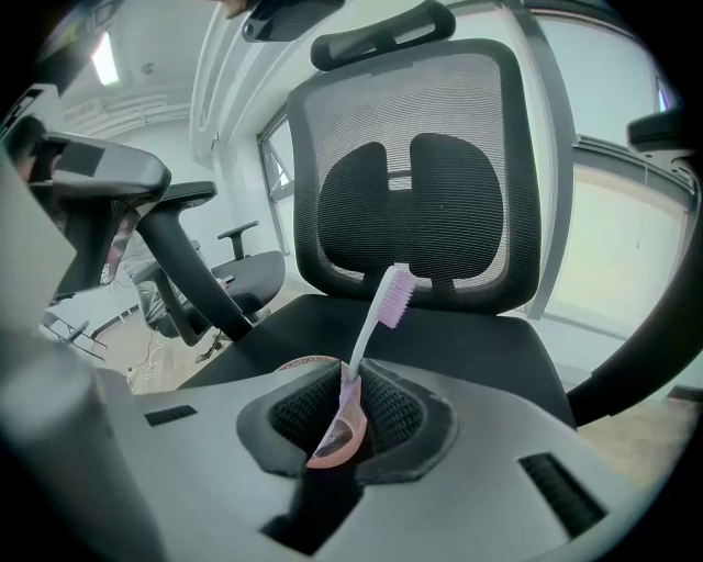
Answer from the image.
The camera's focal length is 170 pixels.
depth of the black chair seat at [462, 341]	8.6 inches
closer to camera (the point at [216, 152] vs the point at [234, 266])	the point at [234, 266]
closer to viewer the point at [402, 210] vs the point at [304, 381]	the point at [304, 381]
the point at [319, 209]/the point at [415, 132] closer to camera	the point at [415, 132]
